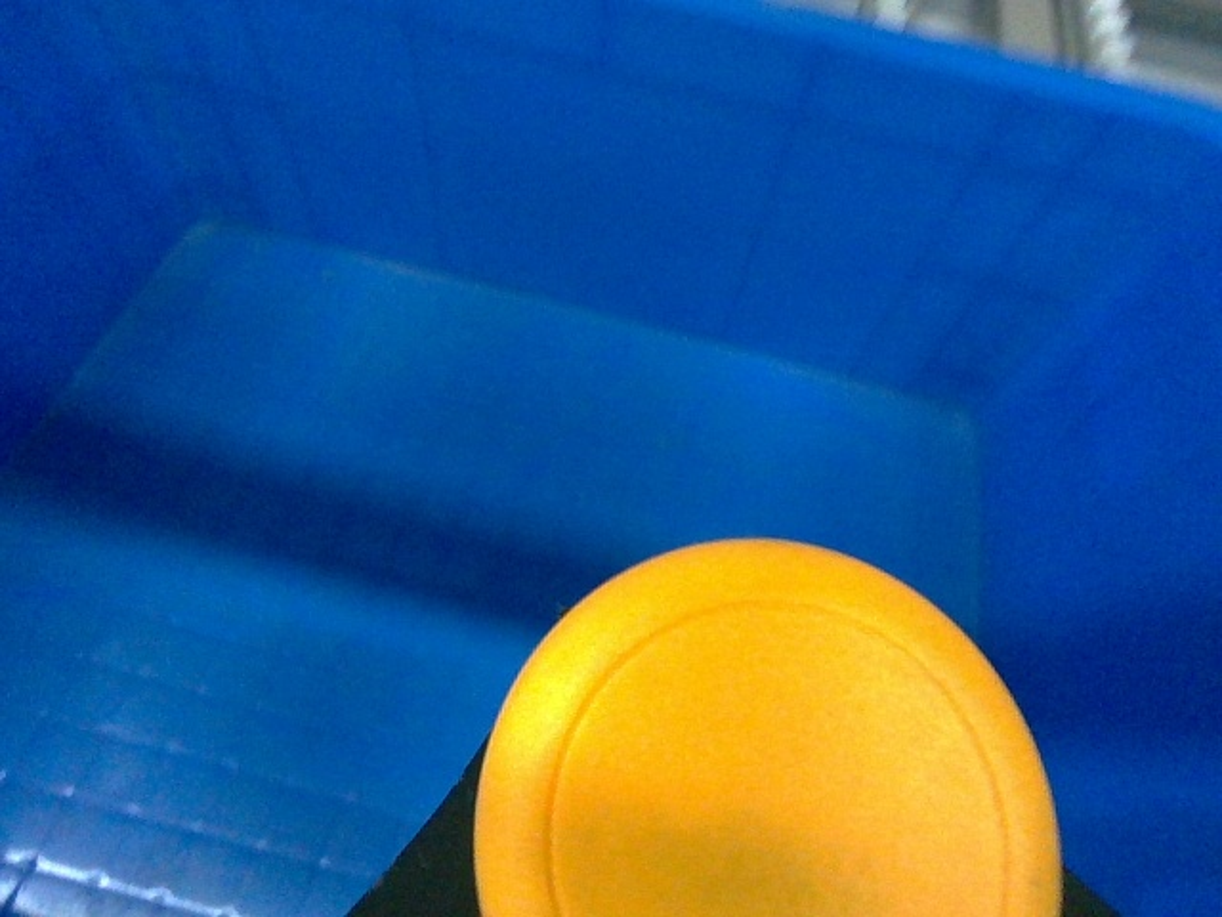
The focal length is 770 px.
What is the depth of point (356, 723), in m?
0.28
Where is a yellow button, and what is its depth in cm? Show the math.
Position in the image: (770, 746)
Endpoints: (493, 728), (1028, 728)
Span in pixels = 1028 - 493 = 535 px
True span: about 4.6 cm
Depth = focal length * true span / span in pixels = 770 * 4.6 / 535 = 6.6 cm
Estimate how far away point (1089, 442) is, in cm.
26.9
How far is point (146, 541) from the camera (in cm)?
30.7
